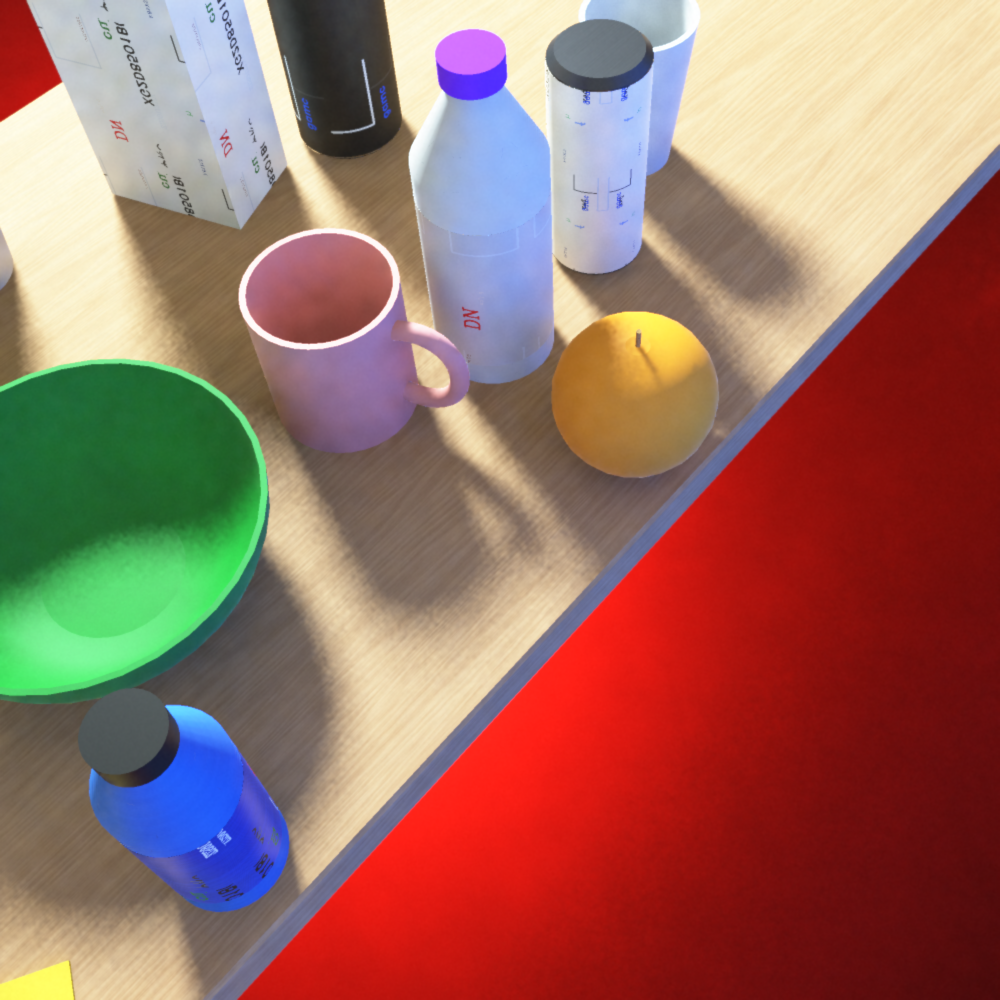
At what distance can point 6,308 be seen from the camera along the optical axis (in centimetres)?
67.7

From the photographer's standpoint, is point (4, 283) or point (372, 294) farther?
point (4, 283)

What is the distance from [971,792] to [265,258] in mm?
952

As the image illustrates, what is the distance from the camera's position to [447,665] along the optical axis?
0.541 meters

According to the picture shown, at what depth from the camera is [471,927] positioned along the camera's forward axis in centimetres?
114.2

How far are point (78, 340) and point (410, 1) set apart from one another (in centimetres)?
34.7

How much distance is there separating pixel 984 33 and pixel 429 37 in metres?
0.366

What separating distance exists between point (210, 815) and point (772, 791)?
0.897 m

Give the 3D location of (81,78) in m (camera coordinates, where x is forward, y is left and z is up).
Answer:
(0.644, 0.231, 0.233)

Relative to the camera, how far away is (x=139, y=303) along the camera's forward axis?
0.674 metres

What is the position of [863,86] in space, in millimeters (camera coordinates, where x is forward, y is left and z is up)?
(740, -231, 263)

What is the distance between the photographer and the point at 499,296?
571 millimetres

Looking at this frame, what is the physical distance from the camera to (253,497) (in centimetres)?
55.8

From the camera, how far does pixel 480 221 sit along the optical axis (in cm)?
52.8

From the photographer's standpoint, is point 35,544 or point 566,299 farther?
point 566,299

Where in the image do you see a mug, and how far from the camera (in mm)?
[353,370], 557 mm

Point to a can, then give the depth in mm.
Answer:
(598, 142), 581 mm

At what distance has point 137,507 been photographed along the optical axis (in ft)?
1.944

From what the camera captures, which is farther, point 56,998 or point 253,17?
point 253,17
